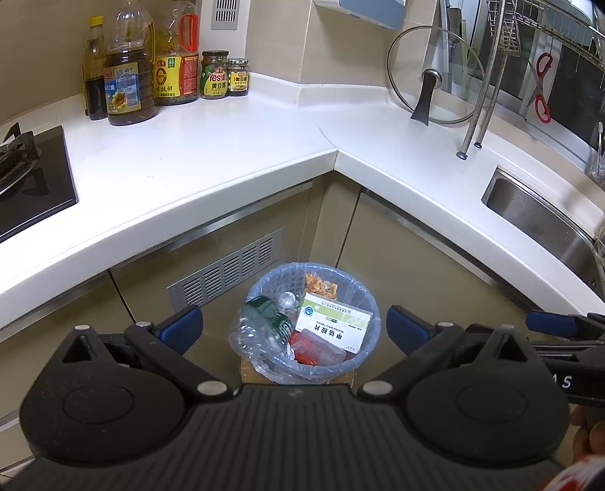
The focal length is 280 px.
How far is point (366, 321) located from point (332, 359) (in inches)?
3.40

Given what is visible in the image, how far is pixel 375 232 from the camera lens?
48.2 centimetres

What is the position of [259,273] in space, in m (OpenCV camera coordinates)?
(-0.066, 0.065, 0.519)

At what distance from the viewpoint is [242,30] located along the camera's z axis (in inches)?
23.67

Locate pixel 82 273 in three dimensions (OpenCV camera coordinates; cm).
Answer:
(-20.9, 3.5, 21.7)

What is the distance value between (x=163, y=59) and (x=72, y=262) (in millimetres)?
506

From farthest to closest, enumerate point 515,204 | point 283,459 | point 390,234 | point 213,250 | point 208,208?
point 515,204
point 390,234
point 213,250
point 208,208
point 283,459

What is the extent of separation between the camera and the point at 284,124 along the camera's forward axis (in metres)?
0.50

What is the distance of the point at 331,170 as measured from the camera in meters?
0.45

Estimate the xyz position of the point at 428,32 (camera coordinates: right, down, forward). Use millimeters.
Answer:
(440, -678, 662)

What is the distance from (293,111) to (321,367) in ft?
1.69

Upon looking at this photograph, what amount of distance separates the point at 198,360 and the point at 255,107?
22.19 inches

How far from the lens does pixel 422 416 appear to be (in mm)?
46

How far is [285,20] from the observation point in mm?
515

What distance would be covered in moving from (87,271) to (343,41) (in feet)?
2.38

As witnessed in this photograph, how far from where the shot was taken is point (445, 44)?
65.7 centimetres

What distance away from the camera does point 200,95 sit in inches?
24.56

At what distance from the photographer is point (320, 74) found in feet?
1.98

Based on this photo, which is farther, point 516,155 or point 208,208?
point 516,155

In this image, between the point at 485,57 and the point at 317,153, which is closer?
the point at 317,153

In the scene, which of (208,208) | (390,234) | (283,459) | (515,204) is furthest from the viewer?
(515,204)

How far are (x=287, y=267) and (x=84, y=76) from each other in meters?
0.63

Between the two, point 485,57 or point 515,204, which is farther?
point 485,57
